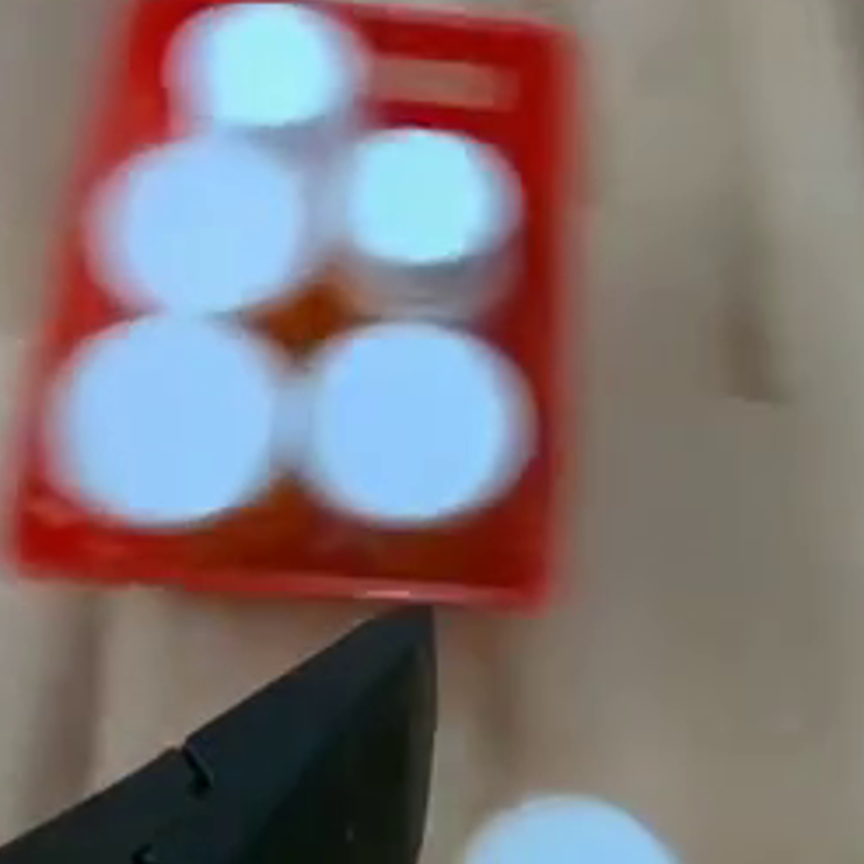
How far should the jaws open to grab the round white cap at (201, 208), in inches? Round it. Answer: Looks like 2 in.
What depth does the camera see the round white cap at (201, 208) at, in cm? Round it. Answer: Roughly 24 cm.
